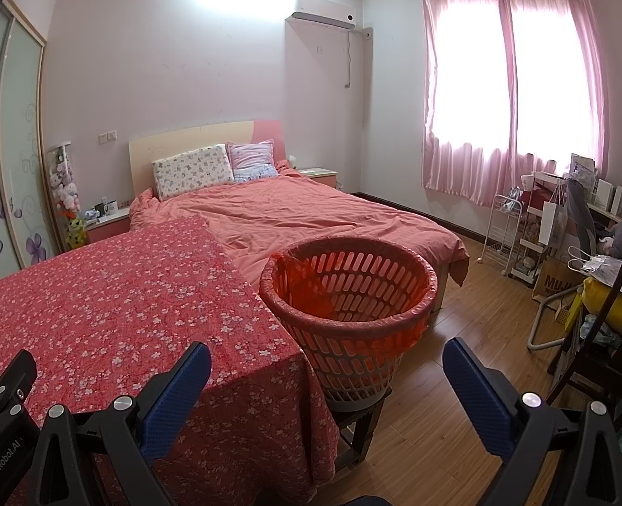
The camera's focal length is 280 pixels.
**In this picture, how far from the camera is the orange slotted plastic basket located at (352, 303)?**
59.1 cm

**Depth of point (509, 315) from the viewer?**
130.6 cm

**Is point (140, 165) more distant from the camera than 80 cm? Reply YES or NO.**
YES

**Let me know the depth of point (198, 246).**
51.5 cm

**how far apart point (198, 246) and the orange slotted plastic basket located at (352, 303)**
34.0 cm

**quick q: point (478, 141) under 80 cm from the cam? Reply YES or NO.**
NO

